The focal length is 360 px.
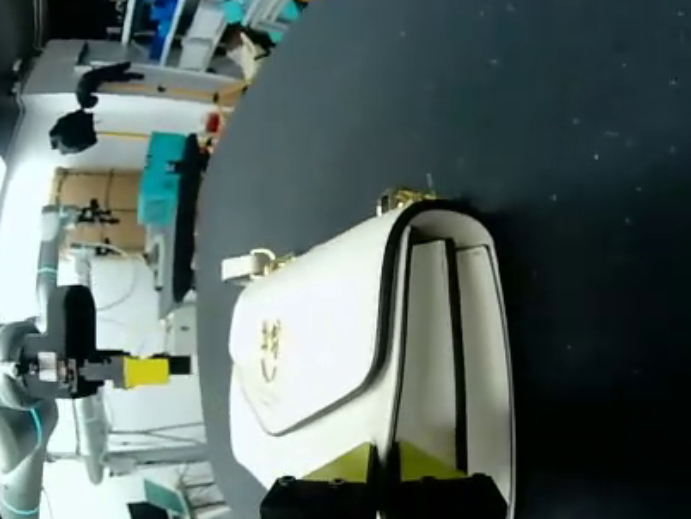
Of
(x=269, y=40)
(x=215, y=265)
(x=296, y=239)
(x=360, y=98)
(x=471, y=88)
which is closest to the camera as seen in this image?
(x=471, y=88)

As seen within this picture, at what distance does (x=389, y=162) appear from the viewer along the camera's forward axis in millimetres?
203

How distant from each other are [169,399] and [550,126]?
2707 mm

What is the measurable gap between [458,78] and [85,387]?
39.9 centimetres

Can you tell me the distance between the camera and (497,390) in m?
0.114

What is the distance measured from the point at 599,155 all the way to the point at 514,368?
8.3 centimetres

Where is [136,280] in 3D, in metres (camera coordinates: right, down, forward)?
(-1.583, 0.114, 2.437)

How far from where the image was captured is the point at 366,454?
9.6cm

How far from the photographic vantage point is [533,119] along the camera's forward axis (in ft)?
0.408

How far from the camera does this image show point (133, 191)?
2908mm

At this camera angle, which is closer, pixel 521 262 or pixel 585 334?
pixel 585 334

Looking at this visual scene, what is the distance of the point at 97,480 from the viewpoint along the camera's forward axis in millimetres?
1113

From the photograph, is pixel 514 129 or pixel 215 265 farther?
pixel 215 265

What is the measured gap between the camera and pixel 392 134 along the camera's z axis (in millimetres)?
202

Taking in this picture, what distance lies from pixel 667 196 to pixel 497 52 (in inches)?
4.04

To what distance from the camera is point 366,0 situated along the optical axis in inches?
9.80

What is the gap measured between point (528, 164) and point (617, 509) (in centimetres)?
13.3

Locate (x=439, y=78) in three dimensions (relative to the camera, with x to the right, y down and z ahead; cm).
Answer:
(4.7, -9.8, 17.3)

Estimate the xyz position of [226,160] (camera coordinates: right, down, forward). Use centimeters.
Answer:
(-20.7, -17.3, 59.2)

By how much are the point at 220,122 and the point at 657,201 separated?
379.0 centimetres

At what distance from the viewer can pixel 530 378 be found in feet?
0.375

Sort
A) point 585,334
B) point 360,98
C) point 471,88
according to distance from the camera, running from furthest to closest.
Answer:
point 360,98 → point 471,88 → point 585,334
